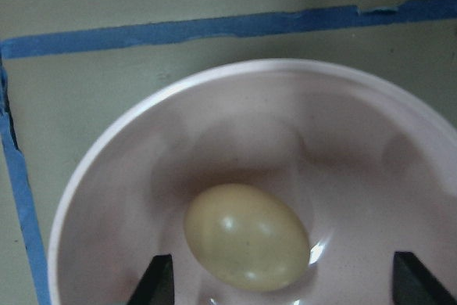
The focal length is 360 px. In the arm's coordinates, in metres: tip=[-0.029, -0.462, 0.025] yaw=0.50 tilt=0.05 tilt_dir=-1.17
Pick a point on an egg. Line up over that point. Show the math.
Egg: pixel (244, 234)
Spot straight below the gripper: (280, 263)
Offset right in the picture ≈ -0.015 m
Offset up in the picture ≈ 0.018 m
Picture right, in the arm's axes = (cos(yaw), sin(yaw)) = (cos(0.50), sin(0.50)) = (0.878, 0.479)
Picture up, in the arm's axes = (-sin(yaw), cos(yaw)) = (-0.479, 0.878)
Move = offset right · picture right + offset up · picture up = -0.015 · (0.878, 0.479) + 0.018 · (-0.479, 0.878) = (-0.022, 0.009) m
Goal = tip + move = (-0.029, -0.462) + (-0.022, 0.009) = (-0.051, -0.453) m
Length of the move = √((-0.022)² + 0.009²) = 0.024 m
Lined up before the move (within 0.02 m)? 0.024 ≥ 0.02, so no
